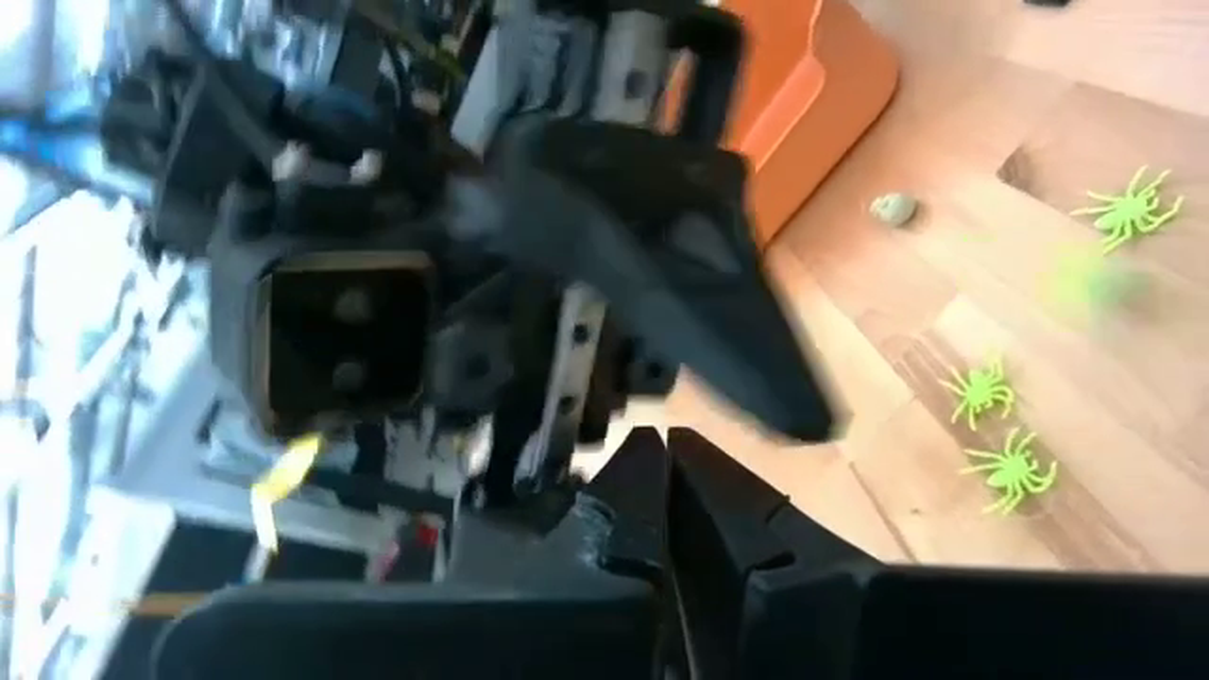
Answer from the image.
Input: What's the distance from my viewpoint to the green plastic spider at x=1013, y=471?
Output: 23.1 cm.
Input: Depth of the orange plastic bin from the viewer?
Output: Roughly 44.3 cm from the viewpoint.
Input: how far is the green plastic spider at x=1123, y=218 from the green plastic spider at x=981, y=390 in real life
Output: Close to 8.0 cm.
